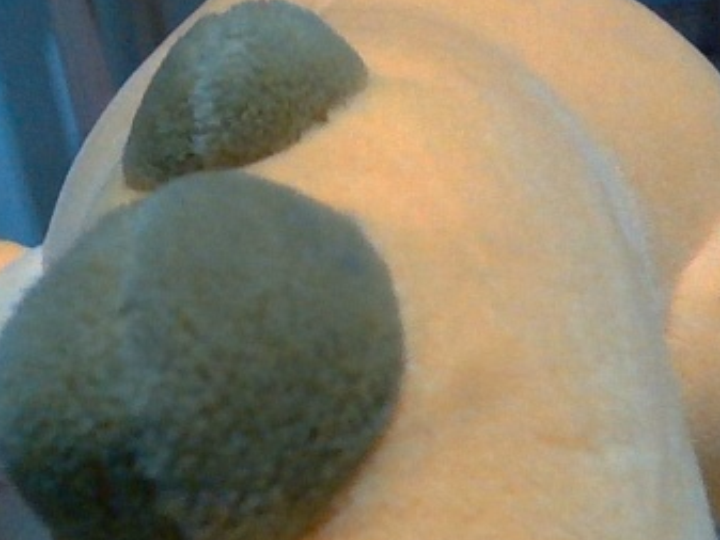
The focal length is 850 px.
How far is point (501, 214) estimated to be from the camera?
74mm

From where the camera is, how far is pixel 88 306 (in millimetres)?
60

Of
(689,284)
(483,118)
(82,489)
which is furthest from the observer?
(689,284)

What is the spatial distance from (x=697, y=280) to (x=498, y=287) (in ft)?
0.188

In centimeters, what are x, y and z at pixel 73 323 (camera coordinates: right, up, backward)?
(-2.1, -0.4, -6.0)

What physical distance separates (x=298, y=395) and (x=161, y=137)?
2.7cm

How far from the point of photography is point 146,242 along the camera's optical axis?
6.2cm

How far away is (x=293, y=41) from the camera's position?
0.245ft

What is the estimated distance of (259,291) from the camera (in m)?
0.062

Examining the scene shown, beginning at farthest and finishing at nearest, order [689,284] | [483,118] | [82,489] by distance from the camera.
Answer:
[689,284]
[483,118]
[82,489]

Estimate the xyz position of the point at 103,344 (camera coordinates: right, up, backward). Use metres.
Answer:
(-0.018, -0.005, -0.058)

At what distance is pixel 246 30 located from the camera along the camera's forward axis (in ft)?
0.242

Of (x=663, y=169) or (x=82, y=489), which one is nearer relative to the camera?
(x=82, y=489)

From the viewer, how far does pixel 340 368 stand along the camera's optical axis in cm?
6.3

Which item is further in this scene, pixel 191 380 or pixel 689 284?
pixel 689 284

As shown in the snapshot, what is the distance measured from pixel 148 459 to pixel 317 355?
0.014 metres

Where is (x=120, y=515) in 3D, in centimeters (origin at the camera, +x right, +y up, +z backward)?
(-1.7, -1.8, -5.9)

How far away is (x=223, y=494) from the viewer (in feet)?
0.193

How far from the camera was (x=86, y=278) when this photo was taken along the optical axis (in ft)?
0.203

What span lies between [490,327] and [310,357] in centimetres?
1.6

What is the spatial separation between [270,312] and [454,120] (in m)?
0.028

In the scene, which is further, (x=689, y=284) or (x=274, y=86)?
(x=689, y=284)
